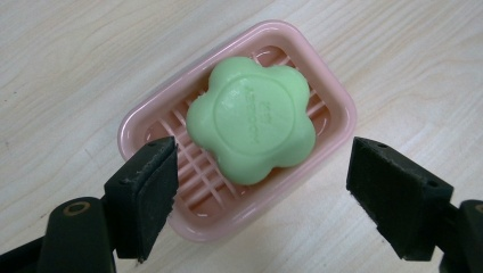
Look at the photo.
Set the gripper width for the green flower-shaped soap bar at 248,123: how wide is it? 5.8 cm
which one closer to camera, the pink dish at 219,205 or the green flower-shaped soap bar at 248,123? the green flower-shaped soap bar
